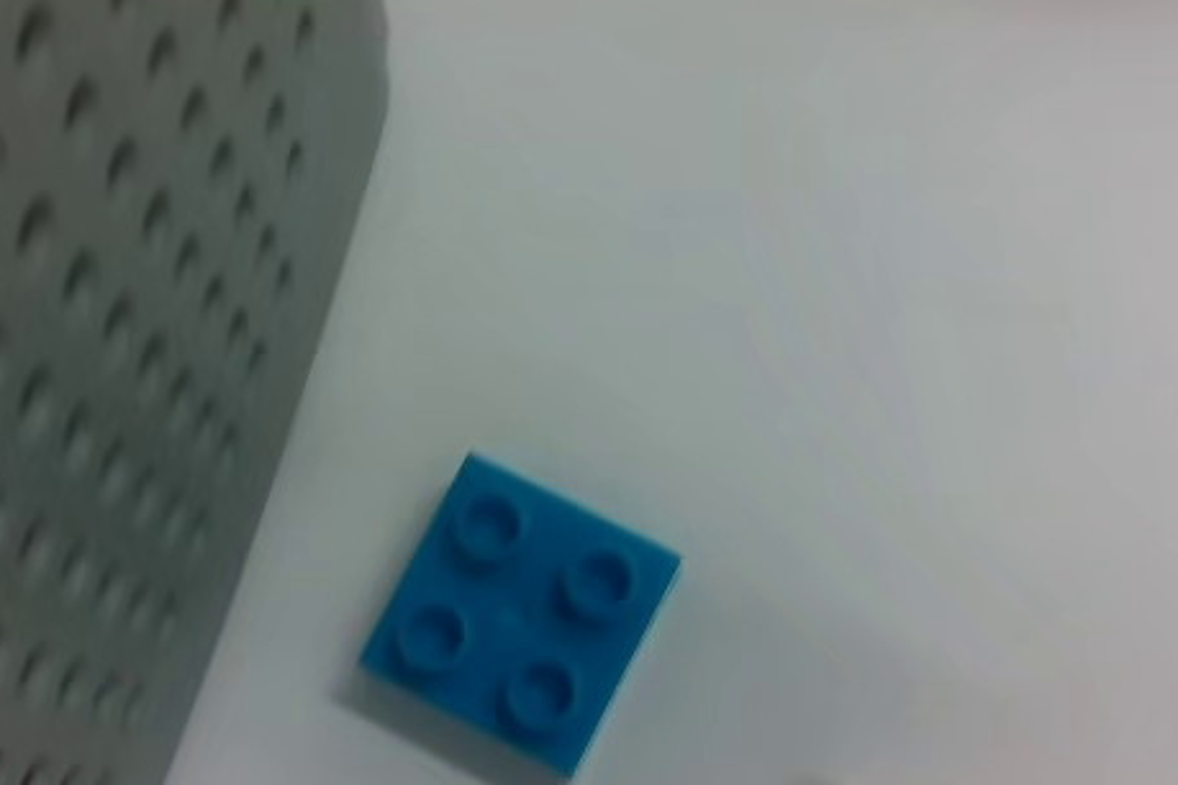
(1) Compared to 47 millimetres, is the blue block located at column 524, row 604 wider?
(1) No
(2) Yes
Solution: (1)
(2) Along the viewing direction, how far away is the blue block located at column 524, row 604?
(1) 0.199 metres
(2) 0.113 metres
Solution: (1)
